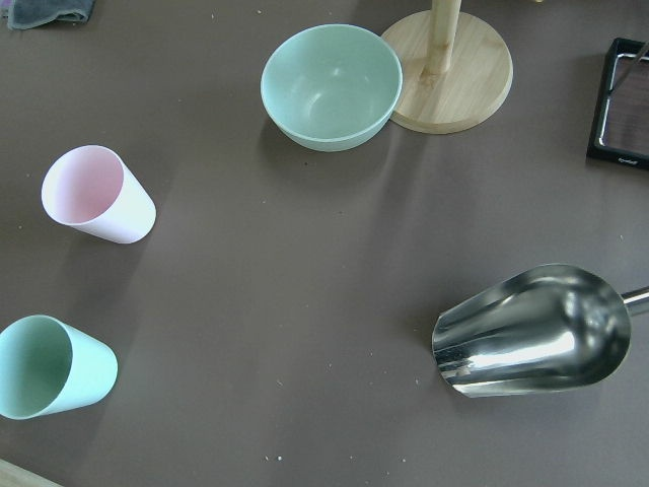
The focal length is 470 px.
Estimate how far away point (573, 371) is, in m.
0.36
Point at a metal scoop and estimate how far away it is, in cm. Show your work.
Position in the image: (549, 330)
Endpoints: (536, 267), (546, 391)
Apparent size = √((546 − 536)² + (391 − 267)²) = 124 px
True size ≈ 9.8 cm
Distance from the camera = focal length × true size ÷ apparent size = 470 × 9.8 ÷ 124 = 37.1 cm
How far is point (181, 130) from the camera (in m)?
0.51
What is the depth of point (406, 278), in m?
0.43
